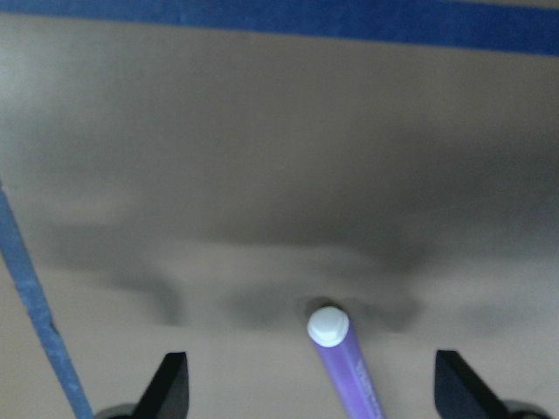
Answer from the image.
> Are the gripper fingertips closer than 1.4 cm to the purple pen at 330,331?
No
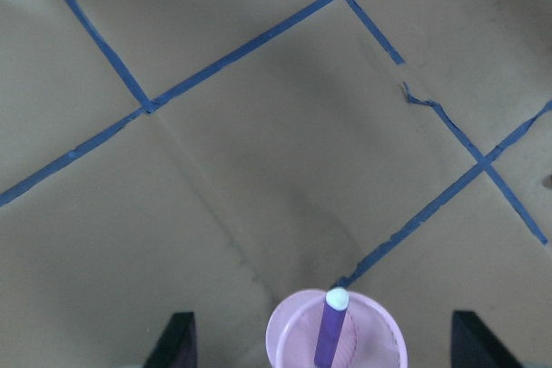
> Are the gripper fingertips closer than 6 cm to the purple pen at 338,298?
No
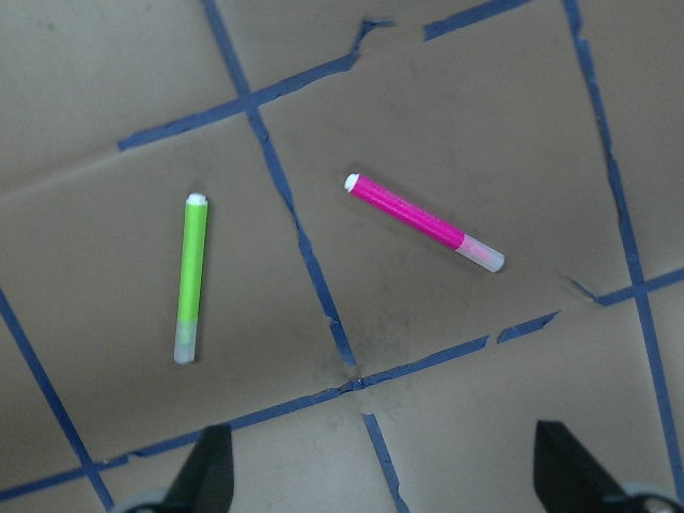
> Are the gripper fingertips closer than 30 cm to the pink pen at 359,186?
Yes
